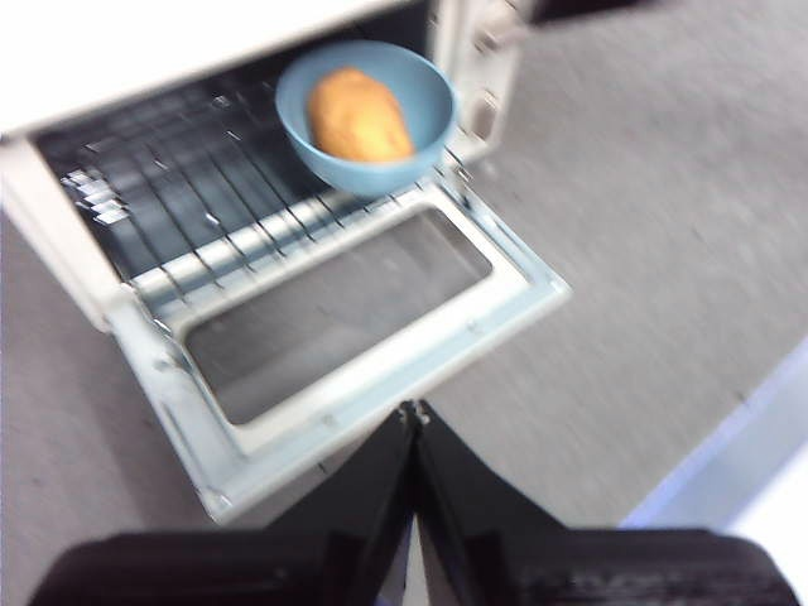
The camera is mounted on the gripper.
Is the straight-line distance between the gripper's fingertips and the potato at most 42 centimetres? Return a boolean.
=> True
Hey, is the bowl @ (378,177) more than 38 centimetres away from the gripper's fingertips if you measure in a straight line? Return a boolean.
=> False
